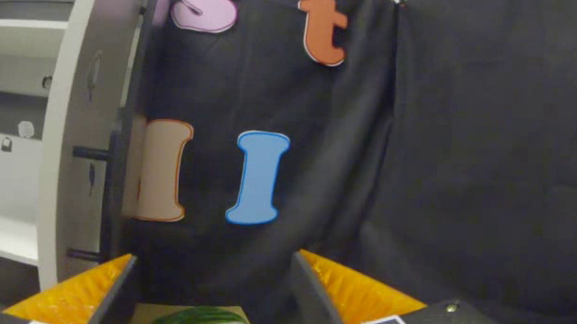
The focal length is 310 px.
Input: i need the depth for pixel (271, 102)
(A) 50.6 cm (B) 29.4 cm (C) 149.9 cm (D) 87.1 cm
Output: (D)
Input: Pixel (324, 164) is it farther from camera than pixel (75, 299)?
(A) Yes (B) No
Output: (A)
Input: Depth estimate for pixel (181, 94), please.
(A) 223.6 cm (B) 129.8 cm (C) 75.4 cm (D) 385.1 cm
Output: (C)
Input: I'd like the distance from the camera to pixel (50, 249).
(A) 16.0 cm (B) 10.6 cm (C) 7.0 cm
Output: (A)
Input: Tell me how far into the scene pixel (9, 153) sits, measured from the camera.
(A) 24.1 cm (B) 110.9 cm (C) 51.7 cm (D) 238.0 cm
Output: (C)
